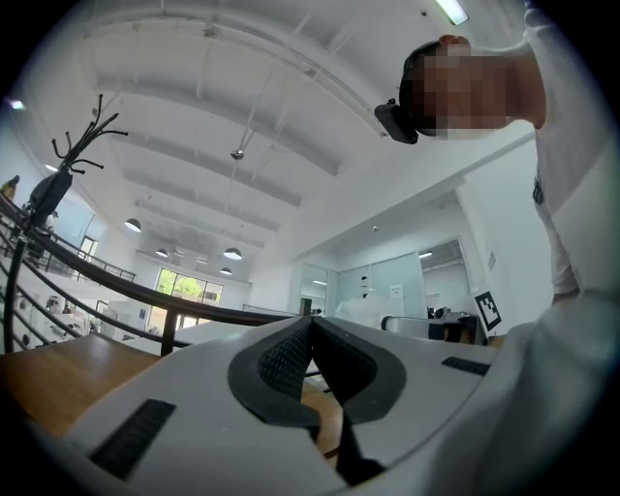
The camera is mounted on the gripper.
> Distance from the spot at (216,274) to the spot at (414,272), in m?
8.687 m
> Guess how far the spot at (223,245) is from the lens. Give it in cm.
685.3 cm
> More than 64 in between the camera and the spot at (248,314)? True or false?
False
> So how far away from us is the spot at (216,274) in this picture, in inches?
279.2 in
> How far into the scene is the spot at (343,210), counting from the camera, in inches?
104.5 in
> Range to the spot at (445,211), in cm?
287.3 cm
